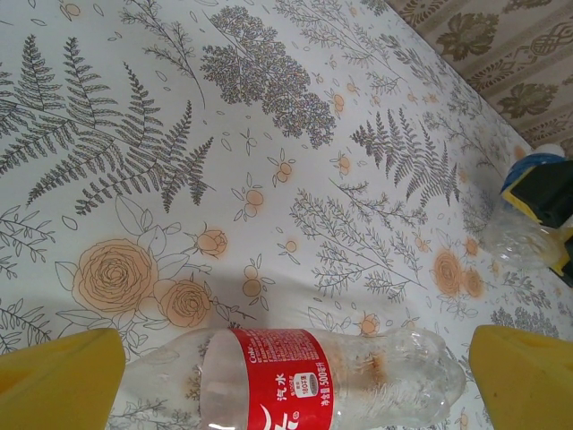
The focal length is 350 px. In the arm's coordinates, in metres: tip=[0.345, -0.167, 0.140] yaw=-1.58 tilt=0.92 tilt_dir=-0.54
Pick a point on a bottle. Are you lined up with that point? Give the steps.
Bottle: pixel (234, 380)
Spot straight below the gripper: (169, 334)
Error right in the image ≈ 0.017 m
Error up in the image ≈ -0.020 m
Image right, in the arm's axes = (cos(yaw), sin(yaw)) = (cos(-1.58), sin(-1.58)) = (-0.009, -1.000)
Image up, in the arm's axes = (-sin(yaw), cos(yaw)) = (1.000, -0.009)
Move = error right · image right + error up · image up = 0.017 · (-0.009, -1.000) + (-0.020) · (1.000, -0.009) = (-0.020, -0.017) m
New position = tip + move = (0.345, -0.167) + (-0.020, -0.017) = (0.325, -0.184) m
Distance to move = √((-0.020)² + (-0.017)²) = 0.026 m
Lined up (within 0.02 m)? 0.026 ≥ 0.02, so no
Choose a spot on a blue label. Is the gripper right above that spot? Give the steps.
Blue label: pixel (534, 160)
Spot straight below the gripper: (169, 334)
Error right in the image ≈ 0.325 m
Error up in the image ≈ 0.159 m
Image right, in the arm's axes = (cos(yaw), sin(yaw)) = (cos(-1.58), sin(-1.58)) = (-0.009, -1.000)
Image up, in the arm's axes = (-sin(yaw), cos(yaw)) = (1.000, -0.009)
Move = error right · image right + error up · image up = 0.325 · (-0.009, -1.000) + 0.159 · (1.000, -0.009) = (0.156, -0.326) m
New position = tip + move = (0.345, -0.167) + (0.156, -0.326) = (0.501, -0.493) m
Distance to move = √(0.156² + (-0.326)²) = 0.361 m
Lined up (within 0.02 m)? 0.361 ≥ 0.02, so no
